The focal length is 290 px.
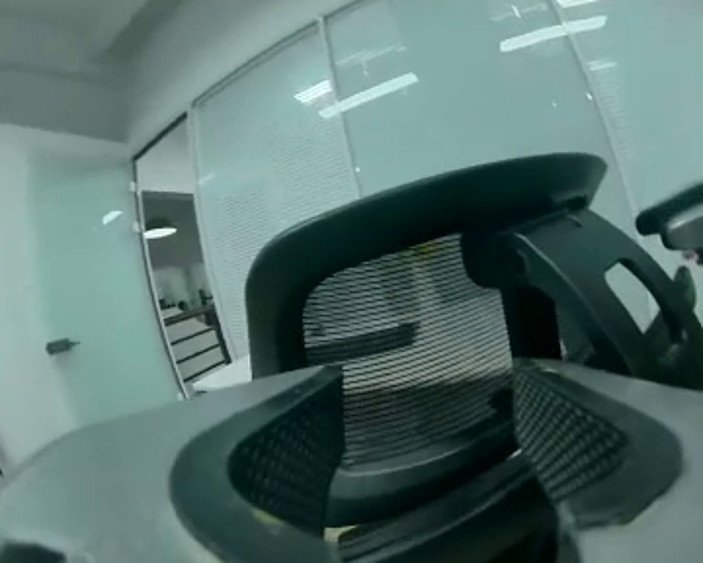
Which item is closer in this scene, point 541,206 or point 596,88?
point 541,206

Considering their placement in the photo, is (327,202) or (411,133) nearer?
(411,133)

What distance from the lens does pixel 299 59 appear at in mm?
1299

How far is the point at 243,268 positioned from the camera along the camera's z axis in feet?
5.572

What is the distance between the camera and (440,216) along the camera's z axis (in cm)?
12.0

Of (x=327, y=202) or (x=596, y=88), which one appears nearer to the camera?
(x=596, y=88)

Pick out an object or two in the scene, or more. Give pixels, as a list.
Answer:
- chair (430, 255)

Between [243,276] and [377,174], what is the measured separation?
0.979m

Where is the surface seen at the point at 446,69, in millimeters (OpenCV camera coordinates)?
(367, -884, 984)

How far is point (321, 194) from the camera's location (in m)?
1.371

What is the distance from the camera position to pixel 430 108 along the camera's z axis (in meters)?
1.054

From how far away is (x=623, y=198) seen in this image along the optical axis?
780mm

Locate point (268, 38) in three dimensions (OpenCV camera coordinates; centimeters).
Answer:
(-54.8, -134.6, 135.3)

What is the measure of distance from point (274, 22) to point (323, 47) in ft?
1.478

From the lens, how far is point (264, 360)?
0.163 metres

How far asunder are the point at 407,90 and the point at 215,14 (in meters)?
1.661

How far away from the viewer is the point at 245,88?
1.497 metres

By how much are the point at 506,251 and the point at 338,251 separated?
7.4cm
